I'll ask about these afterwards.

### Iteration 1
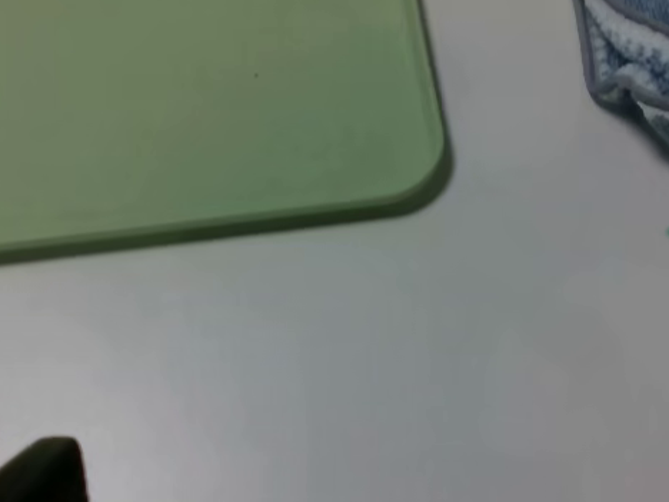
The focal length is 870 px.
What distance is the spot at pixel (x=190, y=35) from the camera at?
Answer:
I'd estimate 17.8 in.
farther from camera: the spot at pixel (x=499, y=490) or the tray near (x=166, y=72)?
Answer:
The tray near (x=166, y=72), I'd say.
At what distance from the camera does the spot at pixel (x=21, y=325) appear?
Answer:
It's about 15.7 in away.

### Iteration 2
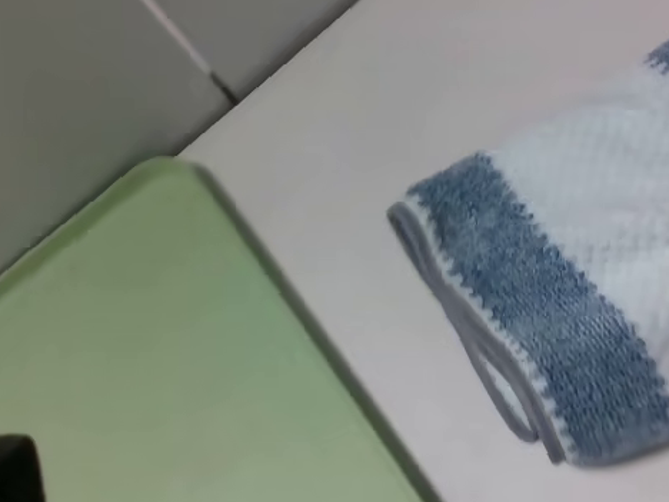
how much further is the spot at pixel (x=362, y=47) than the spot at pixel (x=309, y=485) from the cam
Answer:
4.3 in.
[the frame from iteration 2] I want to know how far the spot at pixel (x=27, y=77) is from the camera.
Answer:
Around 19.0 in.
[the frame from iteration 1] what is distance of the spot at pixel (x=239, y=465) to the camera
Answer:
I'd estimate 14.5 in.
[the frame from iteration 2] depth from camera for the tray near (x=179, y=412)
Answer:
Roughly 18.8 in.
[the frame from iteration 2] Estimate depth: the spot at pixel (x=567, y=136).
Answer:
16.3 in or so.
